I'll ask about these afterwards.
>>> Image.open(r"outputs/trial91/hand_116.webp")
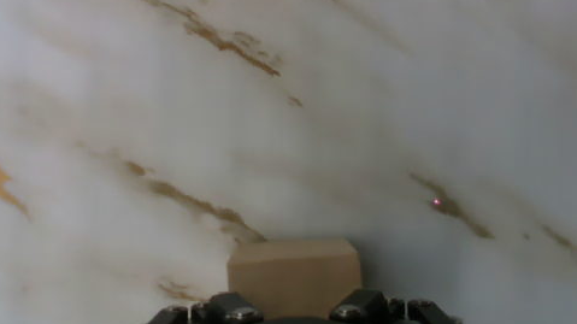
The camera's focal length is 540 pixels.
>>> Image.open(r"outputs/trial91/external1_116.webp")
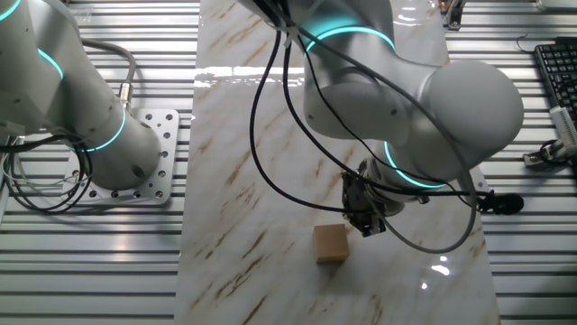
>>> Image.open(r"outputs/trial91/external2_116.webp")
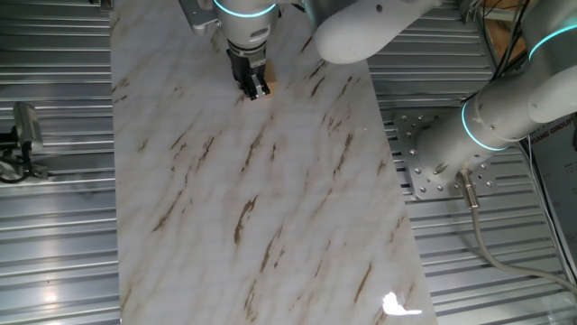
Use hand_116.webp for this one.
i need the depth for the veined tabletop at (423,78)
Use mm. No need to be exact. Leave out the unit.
298
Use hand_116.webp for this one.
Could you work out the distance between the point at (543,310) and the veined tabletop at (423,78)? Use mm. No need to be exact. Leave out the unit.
143
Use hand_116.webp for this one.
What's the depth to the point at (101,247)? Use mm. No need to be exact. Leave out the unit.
305
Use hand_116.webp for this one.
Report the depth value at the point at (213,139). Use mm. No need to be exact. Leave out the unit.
302
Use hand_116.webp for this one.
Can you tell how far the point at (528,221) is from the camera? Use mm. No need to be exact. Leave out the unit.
298
